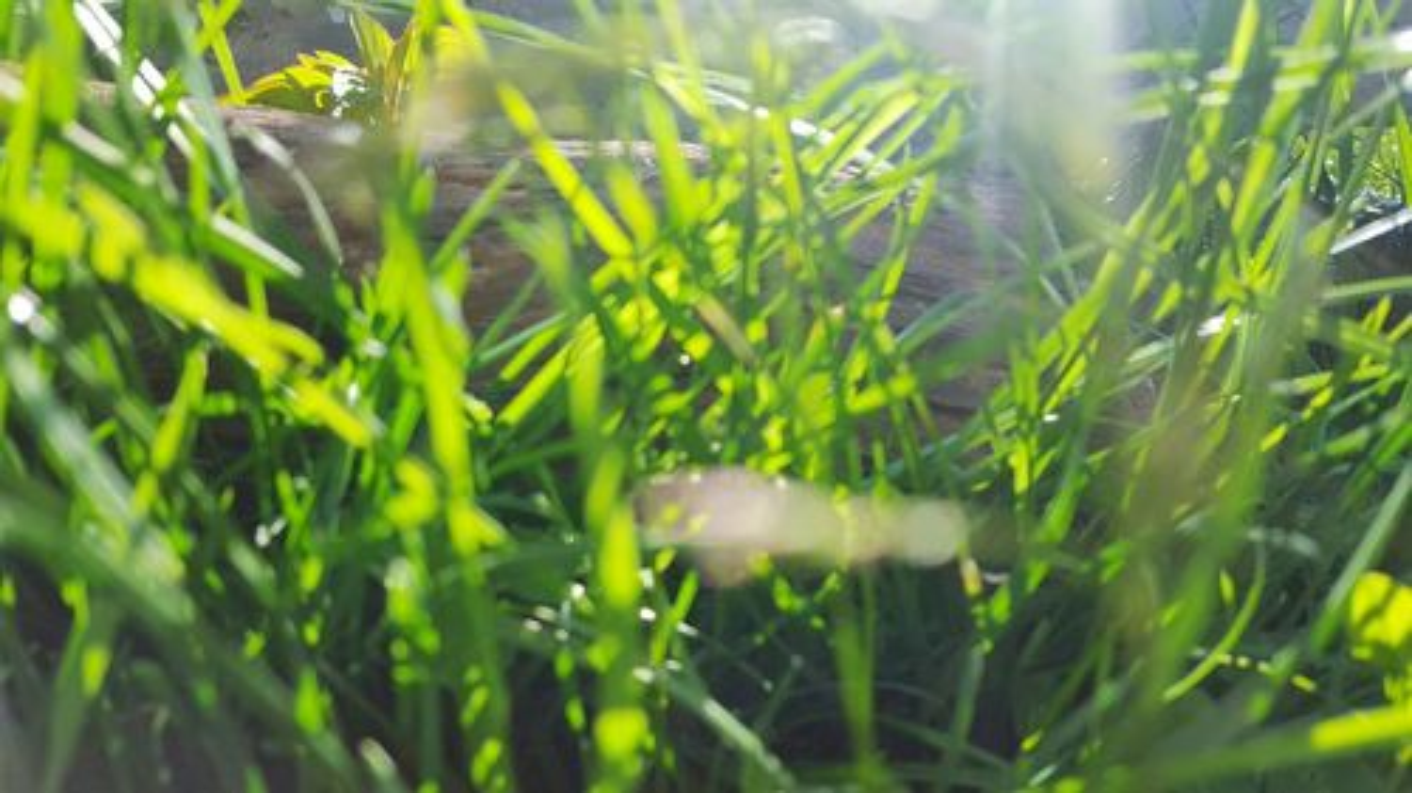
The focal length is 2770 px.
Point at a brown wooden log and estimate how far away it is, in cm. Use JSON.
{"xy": [529, 193], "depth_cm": 112.2}
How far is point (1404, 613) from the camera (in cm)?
83.2
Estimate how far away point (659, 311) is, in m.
0.909
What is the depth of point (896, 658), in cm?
94.3
